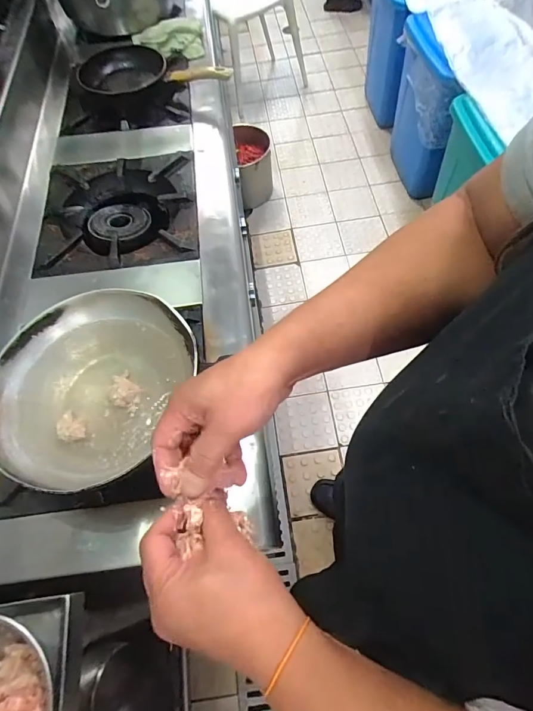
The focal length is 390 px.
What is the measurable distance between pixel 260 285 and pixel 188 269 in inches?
38.95

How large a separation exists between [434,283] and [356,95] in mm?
2491

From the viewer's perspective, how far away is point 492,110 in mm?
1195

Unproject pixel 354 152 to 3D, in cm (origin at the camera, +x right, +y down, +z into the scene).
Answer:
(46.3, -106.6, 206.4)

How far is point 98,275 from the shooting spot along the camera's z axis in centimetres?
70.3

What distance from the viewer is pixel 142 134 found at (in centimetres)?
86.7

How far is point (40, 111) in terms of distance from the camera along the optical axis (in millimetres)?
900

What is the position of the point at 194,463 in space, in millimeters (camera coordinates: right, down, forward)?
(-56, 84, 305)

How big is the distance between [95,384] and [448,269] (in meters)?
0.48

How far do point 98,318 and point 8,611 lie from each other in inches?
14.55

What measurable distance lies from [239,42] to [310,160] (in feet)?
3.02

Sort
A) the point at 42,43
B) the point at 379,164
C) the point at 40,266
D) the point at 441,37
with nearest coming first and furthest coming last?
the point at 40,266 < the point at 42,43 < the point at 441,37 < the point at 379,164

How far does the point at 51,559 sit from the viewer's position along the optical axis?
1.616ft

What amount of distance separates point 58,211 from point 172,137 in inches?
12.14

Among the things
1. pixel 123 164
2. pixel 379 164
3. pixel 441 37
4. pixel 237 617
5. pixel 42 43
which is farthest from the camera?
pixel 379 164

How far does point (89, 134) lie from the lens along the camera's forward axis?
870mm

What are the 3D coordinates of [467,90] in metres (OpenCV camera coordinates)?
(0.639, -0.842, 1.245)

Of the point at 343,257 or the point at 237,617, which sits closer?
the point at 237,617

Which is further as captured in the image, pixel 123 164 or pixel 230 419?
pixel 123 164

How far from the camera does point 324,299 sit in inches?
12.90

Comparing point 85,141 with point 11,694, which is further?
point 85,141

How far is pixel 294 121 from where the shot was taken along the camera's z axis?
7.249 ft

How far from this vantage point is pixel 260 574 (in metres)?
0.28
